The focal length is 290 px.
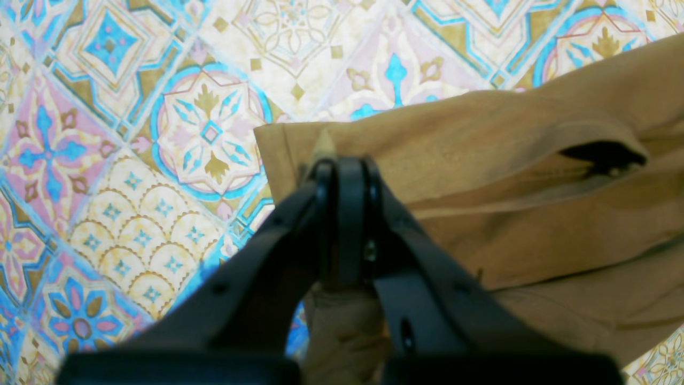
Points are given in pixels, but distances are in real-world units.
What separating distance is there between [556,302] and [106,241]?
11.93 inches

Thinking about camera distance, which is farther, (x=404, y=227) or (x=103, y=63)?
(x=103, y=63)

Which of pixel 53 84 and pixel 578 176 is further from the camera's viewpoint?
pixel 53 84

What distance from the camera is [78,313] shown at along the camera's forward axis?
0.22 metres

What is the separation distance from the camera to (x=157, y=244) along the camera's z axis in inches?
8.13

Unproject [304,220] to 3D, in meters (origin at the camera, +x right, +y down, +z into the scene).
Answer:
(-0.014, 0.008, 0.091)

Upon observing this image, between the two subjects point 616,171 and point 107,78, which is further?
point 107,78

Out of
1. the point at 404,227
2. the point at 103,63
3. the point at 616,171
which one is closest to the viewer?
the point at 404,227

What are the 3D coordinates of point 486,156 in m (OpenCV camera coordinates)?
(0.078, -0.022, 0.163)

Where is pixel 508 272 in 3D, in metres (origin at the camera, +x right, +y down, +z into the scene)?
(0.095, 0.046, 0.170)

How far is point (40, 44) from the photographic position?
0.20 m

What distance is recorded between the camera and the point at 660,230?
6.35 inches

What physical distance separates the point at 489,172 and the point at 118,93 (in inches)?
9.66

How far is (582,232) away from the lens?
0.535 ft

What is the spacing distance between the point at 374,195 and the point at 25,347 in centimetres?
32.5

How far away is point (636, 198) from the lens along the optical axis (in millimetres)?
159

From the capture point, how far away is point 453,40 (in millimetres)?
173

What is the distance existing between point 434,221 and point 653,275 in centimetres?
13.0

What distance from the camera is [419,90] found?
0.585ft

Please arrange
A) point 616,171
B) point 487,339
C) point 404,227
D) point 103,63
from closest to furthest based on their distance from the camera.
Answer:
1. point 487,339
2. point 404,227
3. point 616,171
4. point 103,63

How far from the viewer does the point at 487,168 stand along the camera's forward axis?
6.44 inches

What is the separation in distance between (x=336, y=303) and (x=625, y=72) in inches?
8.05

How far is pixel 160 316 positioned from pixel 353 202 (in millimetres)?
204
